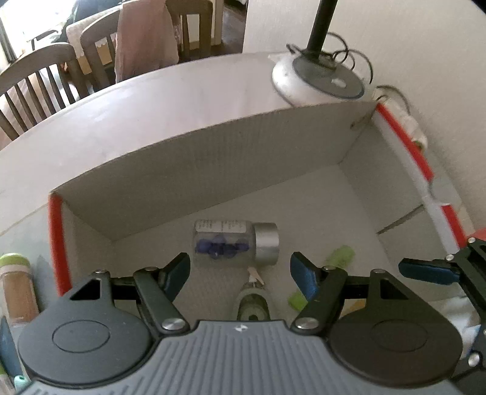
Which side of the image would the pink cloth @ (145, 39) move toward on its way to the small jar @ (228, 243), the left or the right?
Right
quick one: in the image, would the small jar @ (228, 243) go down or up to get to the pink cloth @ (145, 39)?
Up
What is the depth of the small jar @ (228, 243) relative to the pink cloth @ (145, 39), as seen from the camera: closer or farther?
Closer
